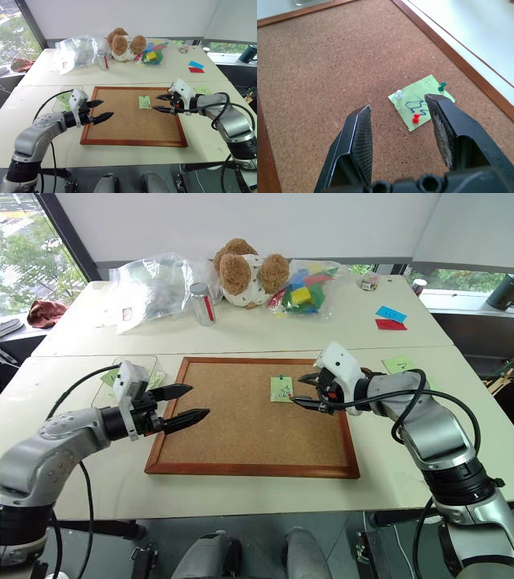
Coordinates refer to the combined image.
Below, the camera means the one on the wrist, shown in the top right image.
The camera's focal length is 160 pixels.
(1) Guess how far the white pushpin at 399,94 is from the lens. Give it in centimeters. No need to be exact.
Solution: 20 cm
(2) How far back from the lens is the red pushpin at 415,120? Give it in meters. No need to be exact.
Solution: 0.19 m
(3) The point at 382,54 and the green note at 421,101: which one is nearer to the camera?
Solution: The green note at 421,101
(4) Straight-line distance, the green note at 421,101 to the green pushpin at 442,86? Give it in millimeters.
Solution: 38 mm
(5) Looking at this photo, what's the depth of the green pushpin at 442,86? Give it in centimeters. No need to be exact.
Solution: 21 cm
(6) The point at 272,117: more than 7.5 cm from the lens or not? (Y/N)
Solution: Y
